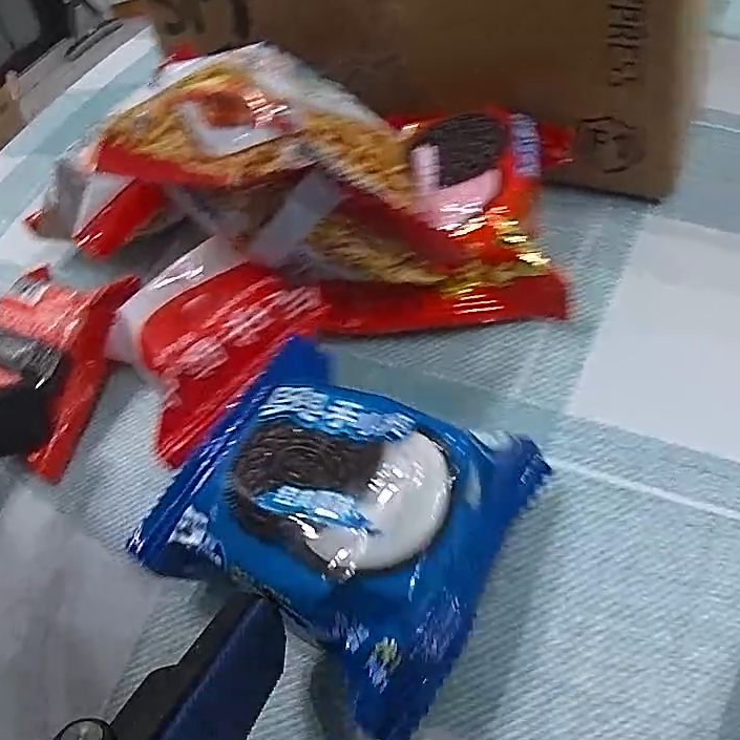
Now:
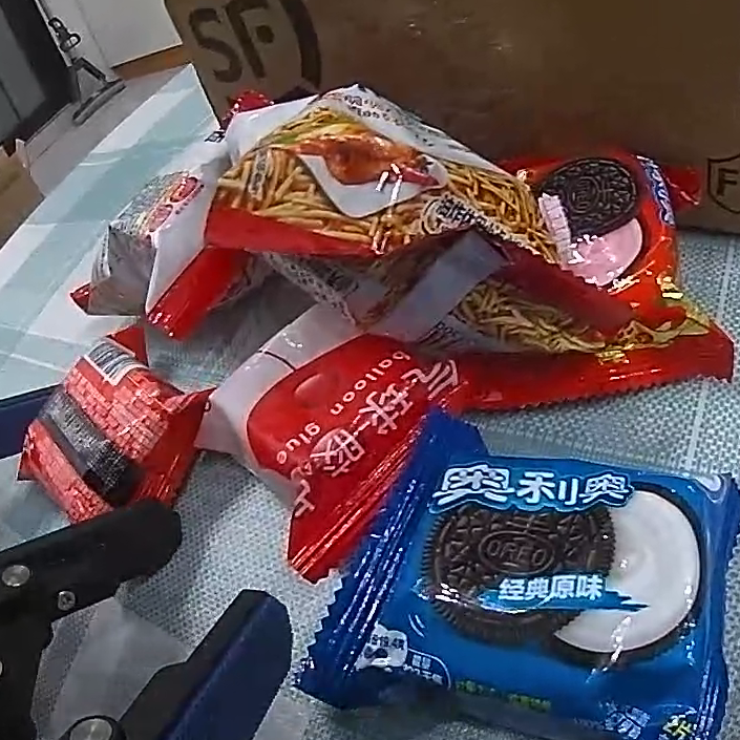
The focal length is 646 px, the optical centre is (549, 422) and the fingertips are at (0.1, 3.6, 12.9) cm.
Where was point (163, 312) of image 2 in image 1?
[87, 237]
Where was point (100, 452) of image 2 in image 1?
[26, 360]
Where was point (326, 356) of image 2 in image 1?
[215, 279]
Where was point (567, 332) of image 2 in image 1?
[408, 265]
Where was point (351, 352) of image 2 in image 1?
[233, 276]
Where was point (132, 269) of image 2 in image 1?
[72, 198]
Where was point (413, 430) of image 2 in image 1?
[271, 347]
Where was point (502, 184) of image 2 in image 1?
[364, 132]
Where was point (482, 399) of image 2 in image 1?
[343, 324]
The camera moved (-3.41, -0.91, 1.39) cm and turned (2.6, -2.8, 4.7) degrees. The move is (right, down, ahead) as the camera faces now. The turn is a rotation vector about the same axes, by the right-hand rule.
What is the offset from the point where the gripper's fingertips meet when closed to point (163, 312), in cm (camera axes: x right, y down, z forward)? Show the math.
Match in image 1: (87, 237)
Lens distortion: too large to triangulate
Depth by eye ≈ 15.9 cm
Right of the camera ≈ -11.1 cm
Down from the camera ≈ -3.2 cm
From the fingertips = (right, down, depth) - fingertips = (-11.1, -3.2, 15.9) - (0.1, 3.6, 12.9) = (-11.2, -6.8, 3.0) cm
Between the fingers? no
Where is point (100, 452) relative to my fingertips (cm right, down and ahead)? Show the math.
Match in image 1: (26, 360)
Lens distortion: too large to triangulate
Depth by eye ≈ 14.6 cm
Right of the camera ≈ -12.4 cm
Down from the camera ≈ 0.8 cm
From the fingertips = (right, down, depth) - fingertips = (-12.4, 0.8, 14.6) - (0.1, 3.6, 12.9) = (-12.5, -2.8, 1.7) cm
Between the fingers? no
